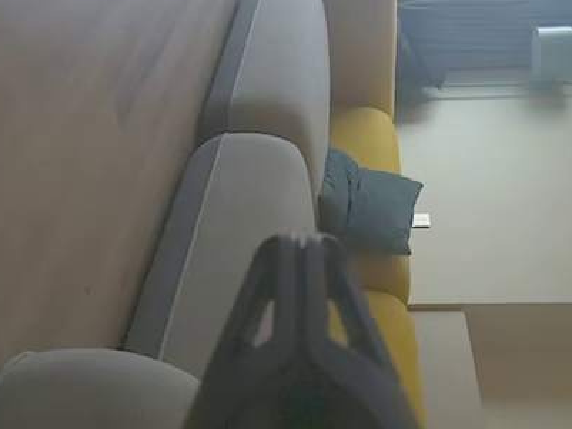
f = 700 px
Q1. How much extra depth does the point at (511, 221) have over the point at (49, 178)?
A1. around 5 ft

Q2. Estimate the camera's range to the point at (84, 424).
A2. around 2 ft

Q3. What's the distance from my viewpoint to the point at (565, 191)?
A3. around 9 ft

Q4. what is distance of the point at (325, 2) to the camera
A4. around 9 ft

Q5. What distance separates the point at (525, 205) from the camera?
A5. around 9 ft

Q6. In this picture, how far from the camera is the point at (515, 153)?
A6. around 10 ft

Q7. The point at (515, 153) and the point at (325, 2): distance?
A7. around 4 ft

